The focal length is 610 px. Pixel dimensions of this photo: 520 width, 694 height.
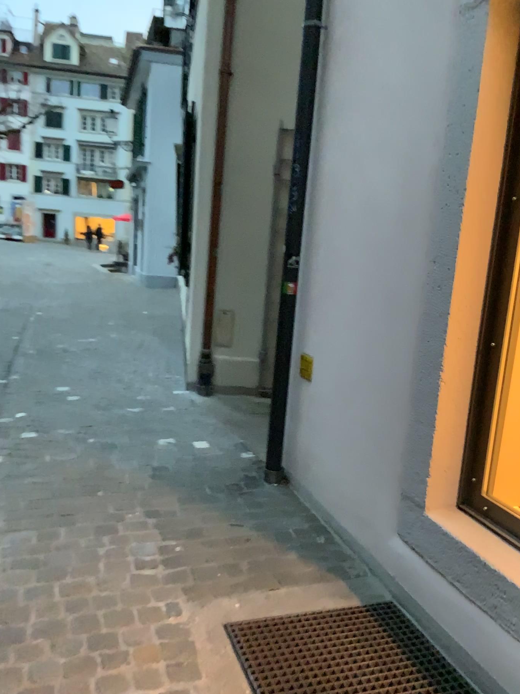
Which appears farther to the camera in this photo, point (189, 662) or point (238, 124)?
point (238, 124)

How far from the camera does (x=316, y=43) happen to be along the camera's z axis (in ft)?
9.70

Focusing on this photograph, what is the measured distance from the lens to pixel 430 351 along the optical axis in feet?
6.96

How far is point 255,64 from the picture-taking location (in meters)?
4.65

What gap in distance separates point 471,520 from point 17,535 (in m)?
1.81

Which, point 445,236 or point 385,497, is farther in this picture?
point 385,497

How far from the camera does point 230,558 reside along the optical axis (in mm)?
2490

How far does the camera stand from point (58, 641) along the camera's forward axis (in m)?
1.90

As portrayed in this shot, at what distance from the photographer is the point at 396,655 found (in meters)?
1.97

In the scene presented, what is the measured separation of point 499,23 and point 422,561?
1.80 meters

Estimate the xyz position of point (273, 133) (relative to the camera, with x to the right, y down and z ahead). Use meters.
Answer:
(0.10, -1.67, 4.74)

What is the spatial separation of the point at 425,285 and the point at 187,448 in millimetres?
2029

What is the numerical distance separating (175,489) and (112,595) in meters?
0.97

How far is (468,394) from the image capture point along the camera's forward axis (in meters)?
2.14

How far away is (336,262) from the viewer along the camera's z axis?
9.40ft

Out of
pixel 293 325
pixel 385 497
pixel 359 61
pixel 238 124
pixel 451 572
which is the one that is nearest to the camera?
pixel 451 572

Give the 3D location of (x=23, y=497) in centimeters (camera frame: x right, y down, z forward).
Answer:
(-113, 72, 292)

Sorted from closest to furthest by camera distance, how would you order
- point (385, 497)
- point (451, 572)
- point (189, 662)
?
1. point (189, 662)
2. point (451, 572)
3. point (385, 497)

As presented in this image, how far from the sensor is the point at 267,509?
297cm

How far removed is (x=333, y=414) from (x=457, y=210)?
1.17m

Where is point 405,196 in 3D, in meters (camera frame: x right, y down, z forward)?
(0.55, -0.57, 2.31)

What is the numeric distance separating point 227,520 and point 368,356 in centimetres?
101

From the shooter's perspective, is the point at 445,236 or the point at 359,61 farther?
the point at 359,61
